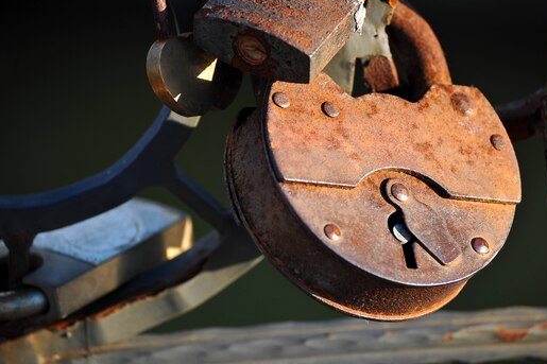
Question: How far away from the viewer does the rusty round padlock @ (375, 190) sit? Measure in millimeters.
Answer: Roughly 443 millimeters.

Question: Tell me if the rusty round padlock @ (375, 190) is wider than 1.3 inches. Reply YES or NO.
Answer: YES

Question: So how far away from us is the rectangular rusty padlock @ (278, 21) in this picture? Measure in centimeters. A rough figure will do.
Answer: 43 centimeters, roughly.

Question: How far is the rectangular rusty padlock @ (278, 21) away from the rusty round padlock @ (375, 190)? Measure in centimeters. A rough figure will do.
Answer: Close to 5 centimeters.

